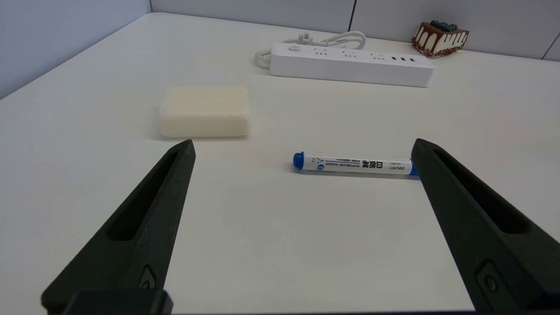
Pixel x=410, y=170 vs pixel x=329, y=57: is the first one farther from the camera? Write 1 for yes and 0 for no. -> 0
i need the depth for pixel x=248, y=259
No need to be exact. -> 193 mm
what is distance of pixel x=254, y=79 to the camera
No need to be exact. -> 399 mm
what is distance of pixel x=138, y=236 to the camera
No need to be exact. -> 74 mm
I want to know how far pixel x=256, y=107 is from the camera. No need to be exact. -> 342 mm
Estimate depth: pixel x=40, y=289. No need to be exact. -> 168 mm
